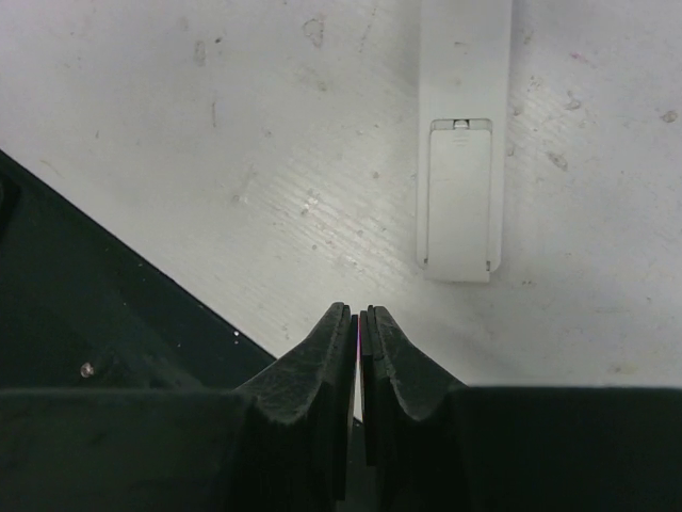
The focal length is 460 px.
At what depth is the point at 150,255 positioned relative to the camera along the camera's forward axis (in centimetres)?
25.5

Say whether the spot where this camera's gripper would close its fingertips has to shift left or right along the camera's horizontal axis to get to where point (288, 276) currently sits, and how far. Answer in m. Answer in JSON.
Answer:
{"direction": "left", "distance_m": 0.031}

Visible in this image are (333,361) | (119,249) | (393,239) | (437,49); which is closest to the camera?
(333,361)

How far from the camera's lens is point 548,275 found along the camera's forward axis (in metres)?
0.199

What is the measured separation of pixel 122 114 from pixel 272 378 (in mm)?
212

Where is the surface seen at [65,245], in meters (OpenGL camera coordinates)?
(-0.156, 0.006, -0.269)

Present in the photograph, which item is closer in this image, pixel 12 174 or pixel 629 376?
pixel 629 376

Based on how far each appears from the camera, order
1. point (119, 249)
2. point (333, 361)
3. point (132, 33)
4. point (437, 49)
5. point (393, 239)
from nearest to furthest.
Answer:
1. point (333, 361)
2. point (437, 49)
3. point (393, 239)
4. point (132, 33)
5. point (119, 249)

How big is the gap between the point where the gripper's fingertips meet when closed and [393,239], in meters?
0.074

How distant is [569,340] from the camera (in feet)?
0.660

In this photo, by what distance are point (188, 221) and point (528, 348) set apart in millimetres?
180

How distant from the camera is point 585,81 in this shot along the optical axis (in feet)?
0.600

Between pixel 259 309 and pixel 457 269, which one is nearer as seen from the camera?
pixel 457 269

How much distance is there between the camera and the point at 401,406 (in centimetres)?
6.7

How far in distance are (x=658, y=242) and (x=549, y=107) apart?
0.073 metres

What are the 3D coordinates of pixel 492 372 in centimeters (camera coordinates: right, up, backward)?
(7.1, -5.5, -21.3)

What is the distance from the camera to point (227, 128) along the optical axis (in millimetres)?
231

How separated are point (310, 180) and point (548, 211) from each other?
4.29 inches

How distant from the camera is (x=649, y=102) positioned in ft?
0.583

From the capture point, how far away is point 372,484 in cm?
23.7

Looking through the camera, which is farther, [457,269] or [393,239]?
[393,239]

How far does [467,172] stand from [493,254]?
3.5 cm

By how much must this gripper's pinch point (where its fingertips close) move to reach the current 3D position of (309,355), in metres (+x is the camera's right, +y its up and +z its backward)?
(-0.012, -0.003, 0.051)

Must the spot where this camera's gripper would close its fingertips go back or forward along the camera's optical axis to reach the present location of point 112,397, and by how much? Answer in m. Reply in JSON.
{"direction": "back", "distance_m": 0.115}

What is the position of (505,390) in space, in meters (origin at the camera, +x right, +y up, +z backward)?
(0.012, -0.010, -0.034)

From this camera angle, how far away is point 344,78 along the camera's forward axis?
0.211 m

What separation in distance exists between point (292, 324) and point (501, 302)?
10.3 centimetres
